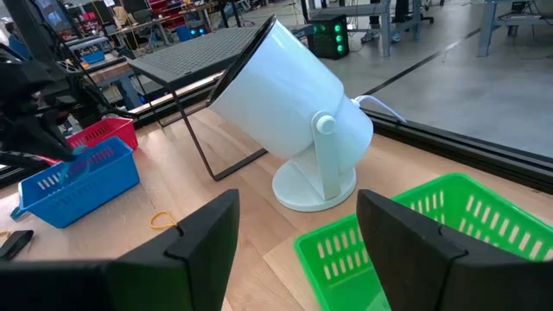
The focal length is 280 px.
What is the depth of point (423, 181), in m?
0.310
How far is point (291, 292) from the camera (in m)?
0.241
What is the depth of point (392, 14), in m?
3.224
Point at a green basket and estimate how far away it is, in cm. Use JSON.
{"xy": [452, 199], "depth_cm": 23.5}
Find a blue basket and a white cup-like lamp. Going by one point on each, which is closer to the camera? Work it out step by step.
Blue basket: at (60, 199), depth ≈ 37.9 cm
White cup-like lamp: at (277, 94), depth ≈ 23.5 cm
Comparison: 23.5 < 37.9
Closer to the camera: white cup-like lamp
